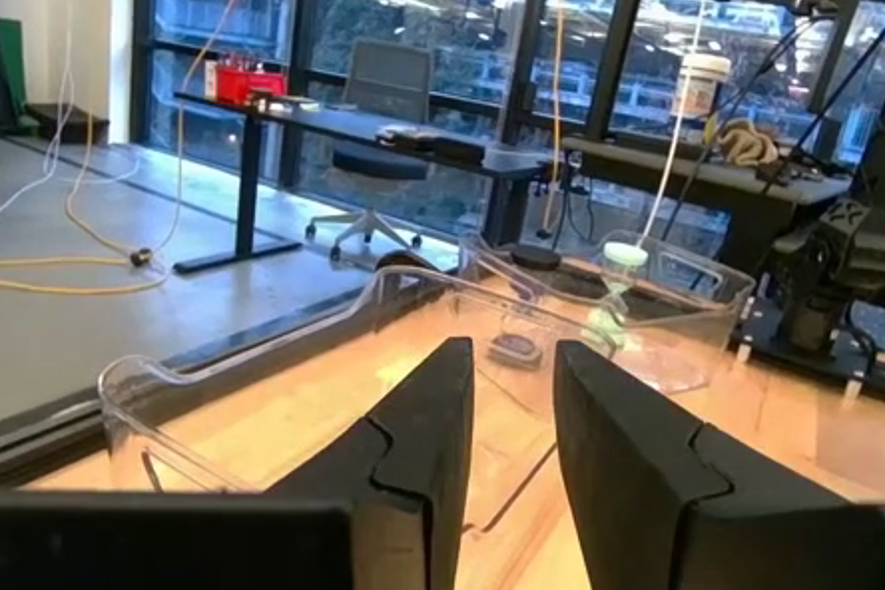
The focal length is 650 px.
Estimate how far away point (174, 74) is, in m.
4.776
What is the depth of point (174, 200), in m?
3.943
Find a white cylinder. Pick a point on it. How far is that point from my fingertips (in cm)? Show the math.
Where the fingertips would meet: pixel (510, 366), depth ≈ 11.0 cm
White cylinder: pixel (708, 68), depth ≈ 147.3 cm
Ahead = object depth − fingertip depth = 147.3 − 11.0 = 136.3 cm
Right of the fingertips ≈ 58.2 cm
Down from the fingertips ≈ -44.3 cm
Distance = √(ahead² + right² + down²) = √(136.3² + 58.2² + (-44.3)²) = 154.7 cm
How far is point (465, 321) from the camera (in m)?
0.611
